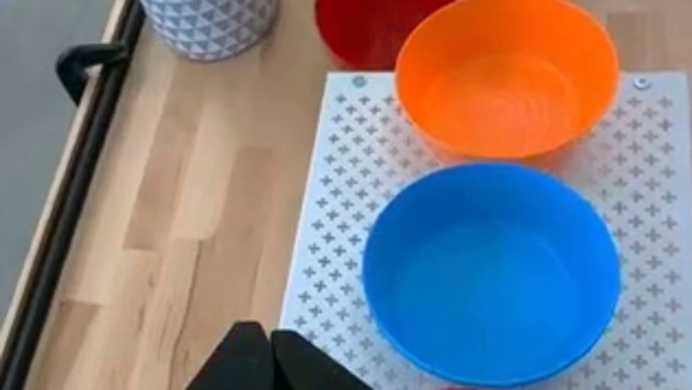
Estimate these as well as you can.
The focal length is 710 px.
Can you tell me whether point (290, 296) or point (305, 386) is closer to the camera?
point (305, 386)

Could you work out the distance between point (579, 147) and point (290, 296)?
191 millimetres

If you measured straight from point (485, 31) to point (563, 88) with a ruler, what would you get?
59 millimetres

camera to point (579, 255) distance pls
387 millimetres

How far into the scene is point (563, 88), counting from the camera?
460 millimetres

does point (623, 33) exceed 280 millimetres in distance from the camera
yep

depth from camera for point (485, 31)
469 millimetres

